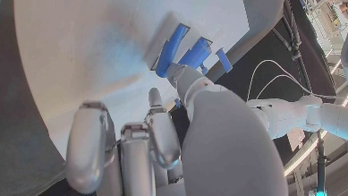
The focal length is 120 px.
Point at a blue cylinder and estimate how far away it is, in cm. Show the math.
Pixel: (170, 51)
Edges: (158, 74), (182, 24)
Apparent size = √((182 − 158)² + (74 − 24)²) = 55 px
Physical size ≈ 4.9 cm
Distance = focal length × physical size / apparent size = 120 × 4.9 / 55 = 10.7 cm
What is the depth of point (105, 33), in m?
0.067
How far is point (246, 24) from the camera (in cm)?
22.2
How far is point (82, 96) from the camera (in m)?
0.092
